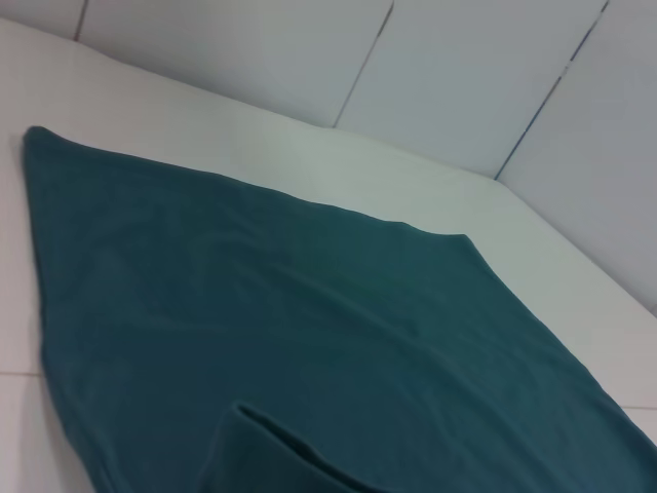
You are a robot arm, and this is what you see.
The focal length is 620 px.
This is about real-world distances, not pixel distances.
How distant is the point at 518,429 from the point at 578,253? Tell me briefly.
~0.619 m
Is it the point at 462,137 or the point at 274,172 that's farther from the camera? Answer in a sentence.
The point at 462,137 is farther.
How far into the scene is the point at 408,249, counting from the camera? Tell me briefly.
Looks like 0.701 m.
Tell me how far into the scene the point at 518,429 sits, measured from the camera. Tell me briefly.
Approximately 0.490 m.
How far is it from the point at 462,137 over to the point at 622,210? Tell me briefly.
Around 0.292 m, point to point.
